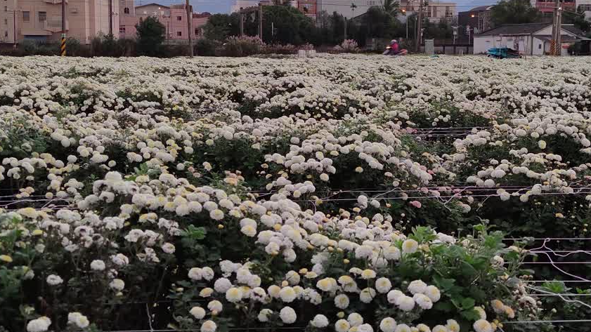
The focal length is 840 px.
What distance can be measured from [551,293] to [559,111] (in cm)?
642

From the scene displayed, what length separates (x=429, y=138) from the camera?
12493mm

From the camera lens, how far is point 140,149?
787cm

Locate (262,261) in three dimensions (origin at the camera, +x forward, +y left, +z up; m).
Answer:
(4.21, 0.16, -0.47)

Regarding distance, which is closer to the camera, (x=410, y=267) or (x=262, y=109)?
(x=410, y=267)

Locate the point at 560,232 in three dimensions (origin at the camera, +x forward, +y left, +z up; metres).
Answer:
(7.18, -2.29, -0.58)

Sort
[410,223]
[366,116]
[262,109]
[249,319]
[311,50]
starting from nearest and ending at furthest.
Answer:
[249,319] < [410,223] < [366,116] < [262,109] < [311,50]

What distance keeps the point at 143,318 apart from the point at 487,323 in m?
1.62

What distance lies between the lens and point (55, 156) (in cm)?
848

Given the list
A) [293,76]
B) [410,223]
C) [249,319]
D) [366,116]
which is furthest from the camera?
[293,76]

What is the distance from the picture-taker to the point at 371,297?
3786 mm

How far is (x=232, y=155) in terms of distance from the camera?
8.36 meters

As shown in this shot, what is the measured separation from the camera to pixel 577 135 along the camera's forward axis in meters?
8.82

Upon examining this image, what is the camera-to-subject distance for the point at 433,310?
387cm

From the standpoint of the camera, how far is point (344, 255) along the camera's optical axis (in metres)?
4.19

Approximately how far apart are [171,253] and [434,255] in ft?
4.15

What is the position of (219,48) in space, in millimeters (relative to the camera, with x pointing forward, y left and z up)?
(49834, 4446, 6937)

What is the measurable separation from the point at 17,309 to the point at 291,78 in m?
14.2

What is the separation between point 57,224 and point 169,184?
1207 millimetres

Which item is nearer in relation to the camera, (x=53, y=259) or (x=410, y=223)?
(x=53, y=259)

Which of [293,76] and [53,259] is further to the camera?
[293,76]

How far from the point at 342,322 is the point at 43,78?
14.1 meters

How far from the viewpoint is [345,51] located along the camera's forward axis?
57.4 m
